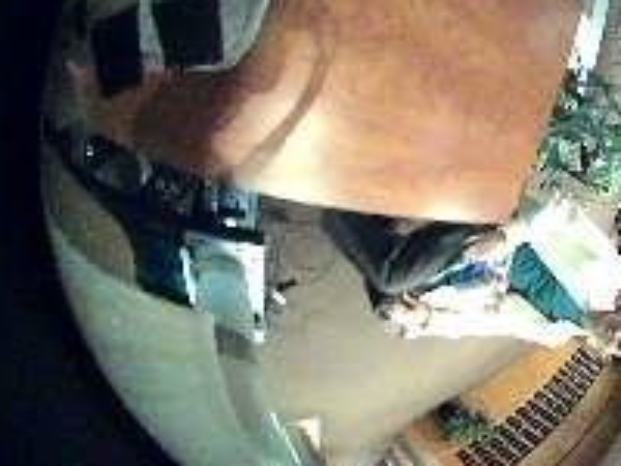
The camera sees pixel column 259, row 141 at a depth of 11.0 inches.
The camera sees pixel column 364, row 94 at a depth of 9.8 inches.
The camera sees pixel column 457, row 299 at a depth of 26.7 inches.
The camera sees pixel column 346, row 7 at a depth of 7.6 inches.
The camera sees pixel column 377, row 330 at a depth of 71.1 inches.
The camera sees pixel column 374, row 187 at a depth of 12.5 inches.
